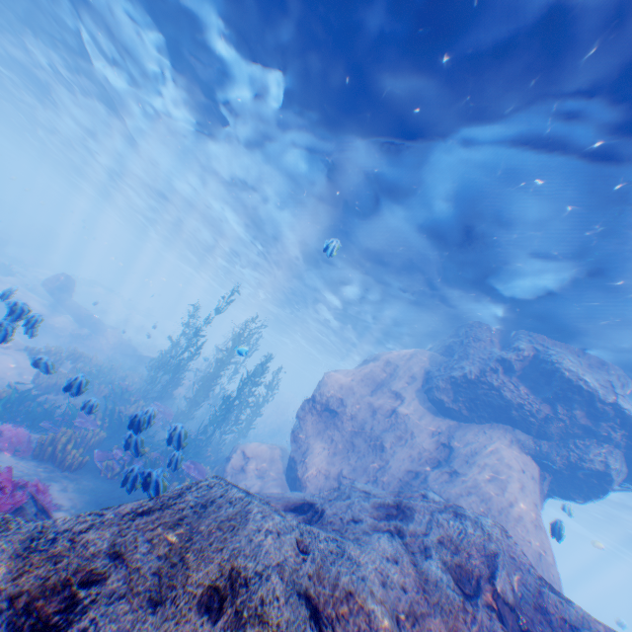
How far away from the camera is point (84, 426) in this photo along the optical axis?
11.0 metres

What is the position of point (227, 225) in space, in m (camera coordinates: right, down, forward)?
(-6.40, -6.54, 22.88)

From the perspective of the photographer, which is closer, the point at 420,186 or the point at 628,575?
the point at 420,186

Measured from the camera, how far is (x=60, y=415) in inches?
425

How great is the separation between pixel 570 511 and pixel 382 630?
12051 mm

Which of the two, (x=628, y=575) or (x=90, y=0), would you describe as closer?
(x=90, y=0)

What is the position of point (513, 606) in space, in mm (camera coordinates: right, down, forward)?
(2920, 4310, 4684)

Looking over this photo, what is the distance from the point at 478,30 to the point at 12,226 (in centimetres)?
5554

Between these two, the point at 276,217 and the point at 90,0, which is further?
the point at 276,217

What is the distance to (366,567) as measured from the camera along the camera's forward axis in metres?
3.70

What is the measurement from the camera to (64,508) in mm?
6793

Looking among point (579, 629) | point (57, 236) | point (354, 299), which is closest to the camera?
point (579, 629)

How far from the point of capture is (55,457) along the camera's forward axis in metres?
8.77

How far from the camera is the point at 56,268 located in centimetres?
4303

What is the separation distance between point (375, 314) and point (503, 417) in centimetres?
1058

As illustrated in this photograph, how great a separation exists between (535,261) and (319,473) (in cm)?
1016

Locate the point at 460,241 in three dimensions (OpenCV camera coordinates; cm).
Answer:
(489, -252, 1068)

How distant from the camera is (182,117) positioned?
1411cm

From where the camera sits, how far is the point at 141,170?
2347 centimetres

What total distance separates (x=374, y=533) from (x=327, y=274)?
16.1 m

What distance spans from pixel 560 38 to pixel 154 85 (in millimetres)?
14392

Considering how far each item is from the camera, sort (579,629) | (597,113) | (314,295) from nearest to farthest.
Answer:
(579,629), (597,113), (314,295)

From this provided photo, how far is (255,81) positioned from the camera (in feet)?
32.6
